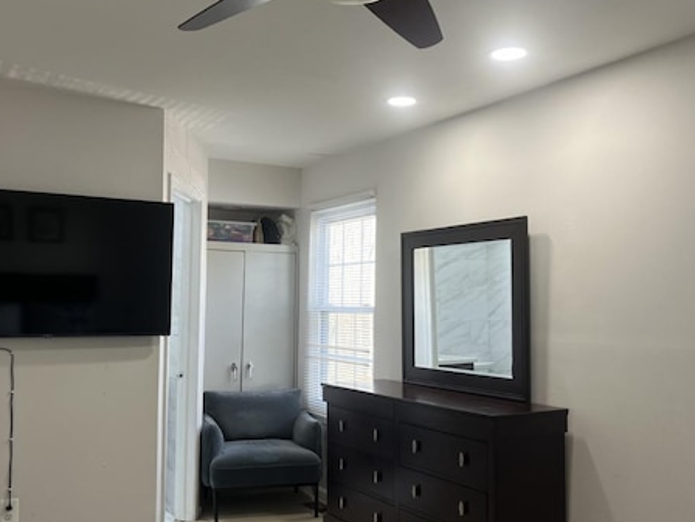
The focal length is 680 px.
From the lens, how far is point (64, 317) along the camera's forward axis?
11.5ft

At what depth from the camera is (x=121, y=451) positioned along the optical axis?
3.69 meters

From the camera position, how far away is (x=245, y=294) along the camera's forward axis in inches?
211

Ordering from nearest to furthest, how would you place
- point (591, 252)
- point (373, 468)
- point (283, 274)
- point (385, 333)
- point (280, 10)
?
point (280, 10), point (591, 252), point (373, 468), point (385, 333), point (283, 274)

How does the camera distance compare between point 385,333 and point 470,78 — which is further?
point 385,333

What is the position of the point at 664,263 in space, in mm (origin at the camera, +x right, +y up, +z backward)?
(1349, -11, -2912)

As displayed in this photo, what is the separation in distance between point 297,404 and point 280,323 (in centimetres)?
71

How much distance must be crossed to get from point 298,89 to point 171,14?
3.34 ft

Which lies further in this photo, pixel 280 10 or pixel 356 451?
pixel 356 451

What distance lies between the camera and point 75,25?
271 cm

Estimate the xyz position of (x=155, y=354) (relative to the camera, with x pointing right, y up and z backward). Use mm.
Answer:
(-1090, -534, -3804)

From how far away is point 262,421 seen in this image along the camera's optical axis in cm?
497

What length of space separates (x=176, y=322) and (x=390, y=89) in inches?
85.1

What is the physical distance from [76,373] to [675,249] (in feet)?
9.84

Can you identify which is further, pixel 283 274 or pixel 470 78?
pixel 283 274

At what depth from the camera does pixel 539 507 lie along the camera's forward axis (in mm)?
3133

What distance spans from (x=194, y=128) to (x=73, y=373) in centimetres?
170

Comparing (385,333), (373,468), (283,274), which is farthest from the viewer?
(283,274)

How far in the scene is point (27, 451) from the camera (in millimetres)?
3459

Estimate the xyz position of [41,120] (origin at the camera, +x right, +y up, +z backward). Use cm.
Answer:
(-164, 75, -358)

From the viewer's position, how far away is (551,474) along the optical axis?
10.4 feet

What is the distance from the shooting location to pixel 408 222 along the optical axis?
14.4 ft

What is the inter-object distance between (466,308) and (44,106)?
2563mm
